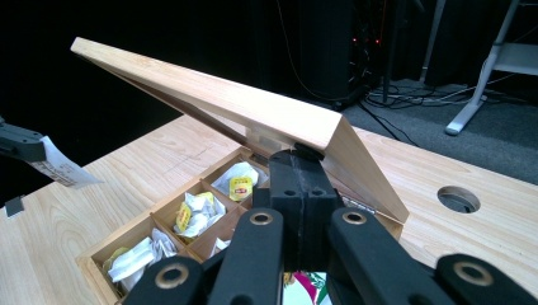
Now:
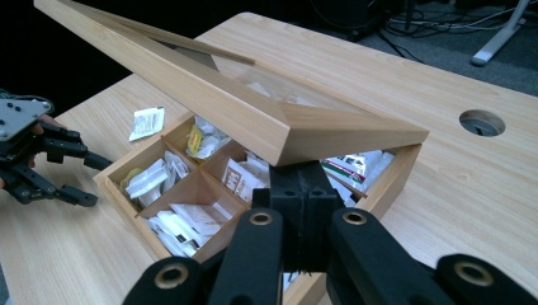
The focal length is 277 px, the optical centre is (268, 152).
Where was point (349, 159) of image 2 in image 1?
hidden
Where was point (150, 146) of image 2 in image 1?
[138, 224]
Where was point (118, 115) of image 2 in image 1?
[108, 185]
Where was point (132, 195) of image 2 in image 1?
[115, 278]
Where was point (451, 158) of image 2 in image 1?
[433, 235]
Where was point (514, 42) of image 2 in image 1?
[480, 115]
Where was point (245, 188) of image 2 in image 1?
hidden
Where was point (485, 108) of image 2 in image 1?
[459, 185]
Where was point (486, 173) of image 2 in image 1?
[469, 251]
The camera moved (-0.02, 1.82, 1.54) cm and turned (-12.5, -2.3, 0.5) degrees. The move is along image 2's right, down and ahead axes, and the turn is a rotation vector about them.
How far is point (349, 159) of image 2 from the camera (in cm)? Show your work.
Same point in image 1: hidden, so can't triangulate
Estimated depth ≈ 25.6 cm
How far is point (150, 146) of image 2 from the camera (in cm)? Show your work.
Same point in image 1: (138, 224)
Lens distortion: small
With the camera's turn undone = (138, 224) rotated by (12.5, 2.3, -0.5) degrees = (156, 162)
Shift in y = 162 - 146 = 16 px
Pixels from centre = 162 - 152 = 10 px
Depth = (focal length × move down - pixels from centre × move ahead) / shift = (277 × 1.82 - 10 × 1.54) / 16 = (504.14 - 15.4) / 16 = 488.74 / 16 = 30.5 cm
